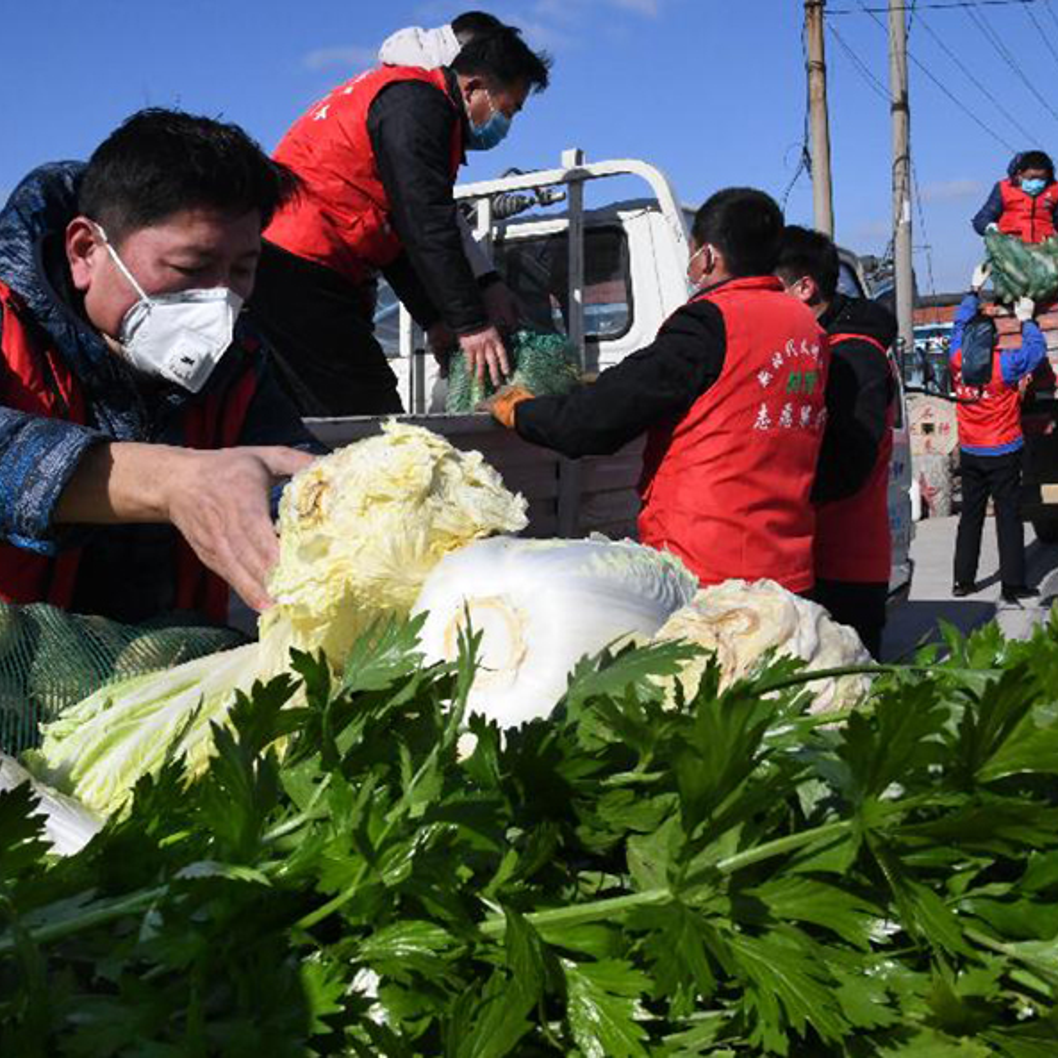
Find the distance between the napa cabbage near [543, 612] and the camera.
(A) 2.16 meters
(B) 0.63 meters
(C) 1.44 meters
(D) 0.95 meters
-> (C) 1.44 meters
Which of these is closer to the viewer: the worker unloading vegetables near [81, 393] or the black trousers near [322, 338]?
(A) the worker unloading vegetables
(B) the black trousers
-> (A) the worker unloading vegetables
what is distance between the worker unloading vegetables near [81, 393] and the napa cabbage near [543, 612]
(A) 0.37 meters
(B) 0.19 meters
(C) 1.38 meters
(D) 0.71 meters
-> (D) 0.71 meters
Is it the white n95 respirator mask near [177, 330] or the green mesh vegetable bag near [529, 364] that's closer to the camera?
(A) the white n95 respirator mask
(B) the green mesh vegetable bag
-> (A) the white n95 respirator mask
